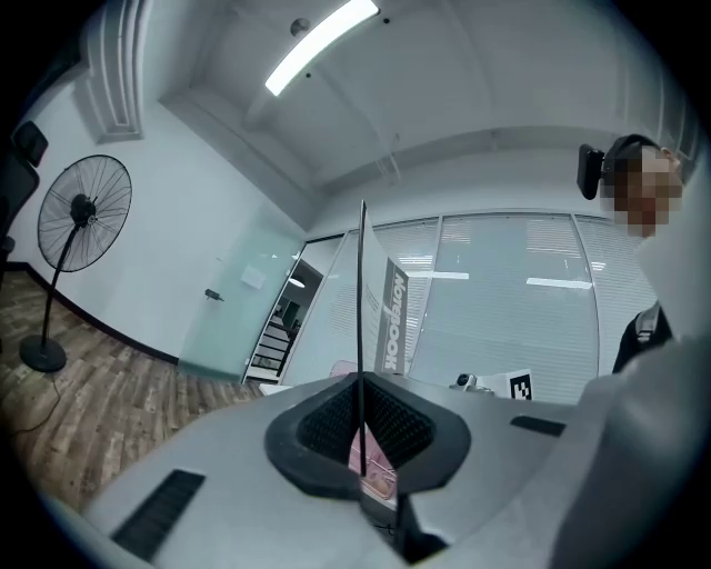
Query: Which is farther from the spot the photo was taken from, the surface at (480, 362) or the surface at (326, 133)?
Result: surface at (326, 133)
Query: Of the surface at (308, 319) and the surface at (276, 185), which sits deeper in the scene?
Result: surface at (276, 185)
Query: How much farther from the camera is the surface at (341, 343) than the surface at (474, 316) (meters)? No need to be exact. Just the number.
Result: 0.4
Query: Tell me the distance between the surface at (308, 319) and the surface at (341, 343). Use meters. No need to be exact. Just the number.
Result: 0.5
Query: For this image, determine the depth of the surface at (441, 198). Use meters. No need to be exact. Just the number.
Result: 1.3
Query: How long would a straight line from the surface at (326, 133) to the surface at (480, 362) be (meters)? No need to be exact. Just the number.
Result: 2.8
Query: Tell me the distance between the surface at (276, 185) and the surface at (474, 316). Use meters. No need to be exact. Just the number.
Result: 2.7
